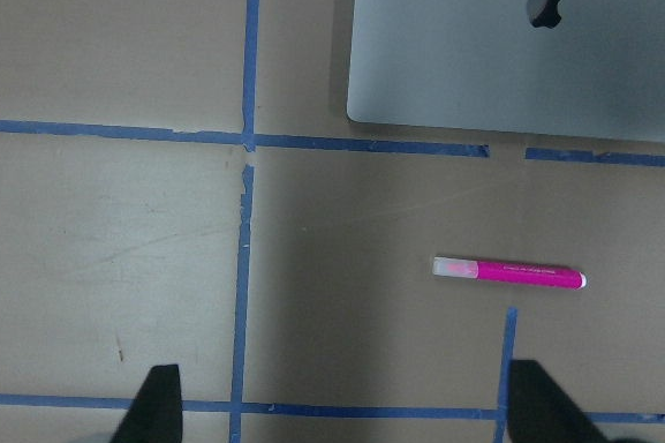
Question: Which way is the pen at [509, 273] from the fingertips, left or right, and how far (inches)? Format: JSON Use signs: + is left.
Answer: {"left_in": -6.6}

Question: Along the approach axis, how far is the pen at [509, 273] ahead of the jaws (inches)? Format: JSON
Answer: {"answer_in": 11.8}

